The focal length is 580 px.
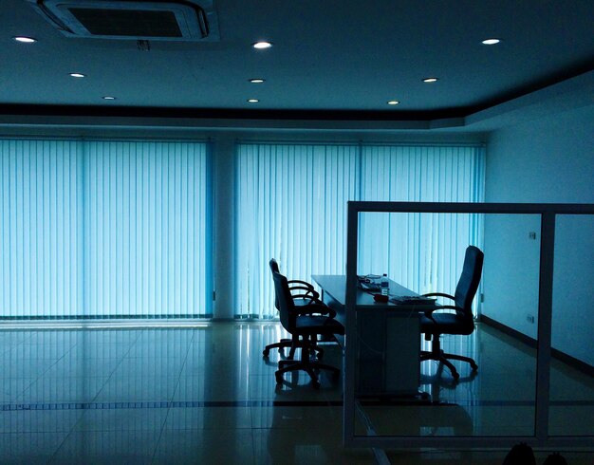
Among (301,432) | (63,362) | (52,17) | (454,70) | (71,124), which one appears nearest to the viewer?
(52,17)

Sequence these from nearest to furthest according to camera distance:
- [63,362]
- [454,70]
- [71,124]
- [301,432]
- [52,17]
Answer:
1. [52,17]
2. [301,432]
3. [454,70]
4. [63,362]
5. [71,124]

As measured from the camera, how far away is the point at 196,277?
7.97 metres

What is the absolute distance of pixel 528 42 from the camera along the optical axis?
4.15 meters

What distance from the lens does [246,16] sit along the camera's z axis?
3615 mm

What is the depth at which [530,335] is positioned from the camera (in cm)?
453

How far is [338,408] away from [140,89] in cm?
374

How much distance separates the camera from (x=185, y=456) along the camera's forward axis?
151 inches

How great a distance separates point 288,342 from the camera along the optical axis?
628 centimetres

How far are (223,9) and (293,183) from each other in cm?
457

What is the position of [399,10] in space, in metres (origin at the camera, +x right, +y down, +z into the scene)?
(0.61, -1.32, 3.47)

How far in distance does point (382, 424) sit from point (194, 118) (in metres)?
4.53

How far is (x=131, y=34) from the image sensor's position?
374 centimetres

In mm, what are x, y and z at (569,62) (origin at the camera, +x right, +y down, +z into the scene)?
(2227, -1390, 4754)

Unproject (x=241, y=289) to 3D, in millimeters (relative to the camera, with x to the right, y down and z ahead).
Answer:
(-769, 796, 8070)

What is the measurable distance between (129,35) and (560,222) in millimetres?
4732

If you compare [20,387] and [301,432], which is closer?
[301,432]

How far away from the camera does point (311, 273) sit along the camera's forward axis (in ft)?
26.3

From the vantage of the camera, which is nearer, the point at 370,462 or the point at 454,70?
the point at 370,462

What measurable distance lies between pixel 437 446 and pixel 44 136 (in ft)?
20.6

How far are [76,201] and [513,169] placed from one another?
5701 mm

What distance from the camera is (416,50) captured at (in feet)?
14.5

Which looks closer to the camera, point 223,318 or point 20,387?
point 20,387
